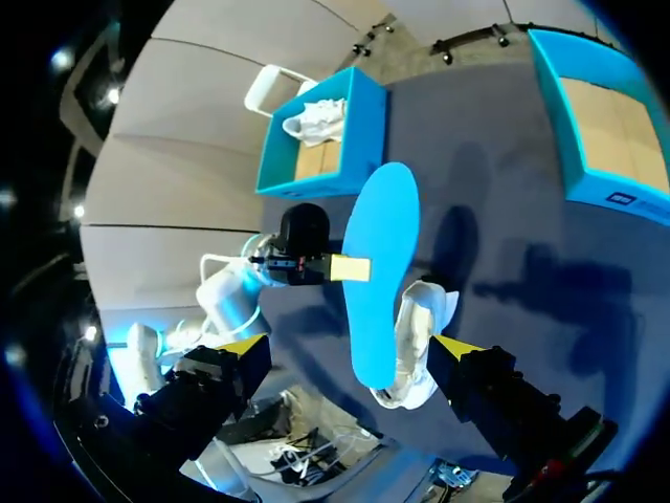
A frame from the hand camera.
Along the camera's depth axis, how much farther is the spot at pixel column 176, row 183 than the insole at column 379, row 263?
=> 92.7 centimeters.
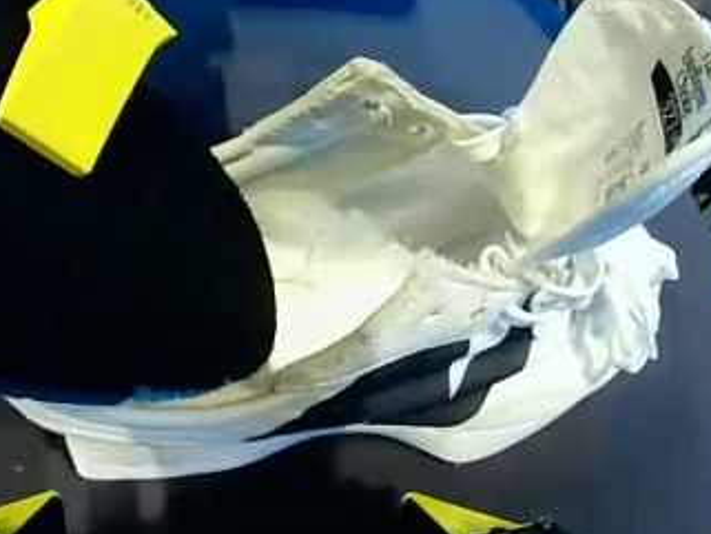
Along the camera's depth axis, how much farther is the spot at pixel column 594, row 280 than the shoe at column 417, row 337?
=> 2.4 centimeters.
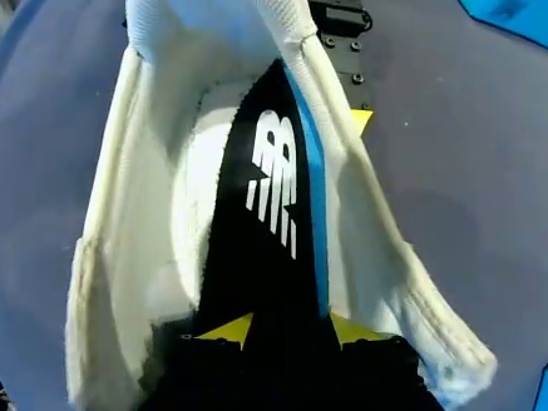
Along the camera's depth axis, how much farther is the spot at pixel column 85, row 182 than the spot at pixel column 360, row 118?
=> 3.7 centimeters.
